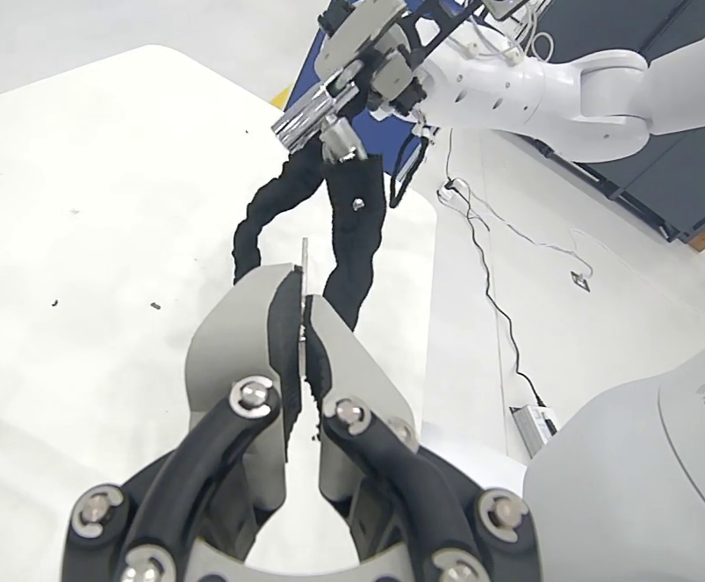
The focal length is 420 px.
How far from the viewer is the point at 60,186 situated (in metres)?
0.402

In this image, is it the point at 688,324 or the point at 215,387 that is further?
the point at 688,324

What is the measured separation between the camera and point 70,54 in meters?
1.620

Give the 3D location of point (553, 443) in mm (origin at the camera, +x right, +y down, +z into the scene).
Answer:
(222, 169, 481)

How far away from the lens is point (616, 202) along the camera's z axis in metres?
4.330

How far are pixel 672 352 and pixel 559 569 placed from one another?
2925 millimetres

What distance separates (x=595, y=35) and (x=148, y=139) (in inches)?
156.63

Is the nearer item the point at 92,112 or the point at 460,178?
the point at 92,112

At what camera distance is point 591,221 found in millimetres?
3563

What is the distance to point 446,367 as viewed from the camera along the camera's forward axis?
5.073ft

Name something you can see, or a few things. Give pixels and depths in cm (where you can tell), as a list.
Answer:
- key (305, 260)
- silver cylinder (305, 116): 28.0 cm

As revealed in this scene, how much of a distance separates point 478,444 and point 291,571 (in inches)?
25.20

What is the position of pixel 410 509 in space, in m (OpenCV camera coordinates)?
(0.010, 0.037, 0.072)

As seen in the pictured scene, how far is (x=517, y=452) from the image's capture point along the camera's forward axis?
56.11 inches

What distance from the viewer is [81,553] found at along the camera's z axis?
0.200 feet

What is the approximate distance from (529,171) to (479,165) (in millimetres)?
737

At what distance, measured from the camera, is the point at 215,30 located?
95.94 inches

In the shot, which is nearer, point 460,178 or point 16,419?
point 16,419
